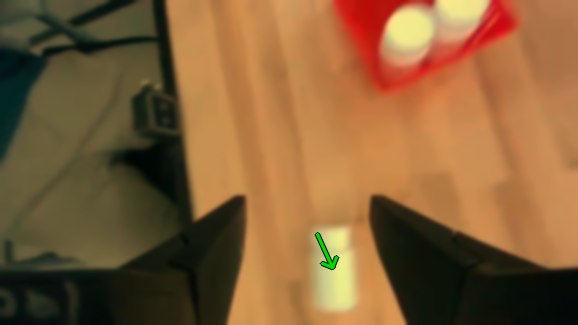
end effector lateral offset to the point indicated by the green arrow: 3.0 cm to the right
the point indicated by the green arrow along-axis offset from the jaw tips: 11.7 cm
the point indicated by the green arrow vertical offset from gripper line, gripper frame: 12.6 cm down
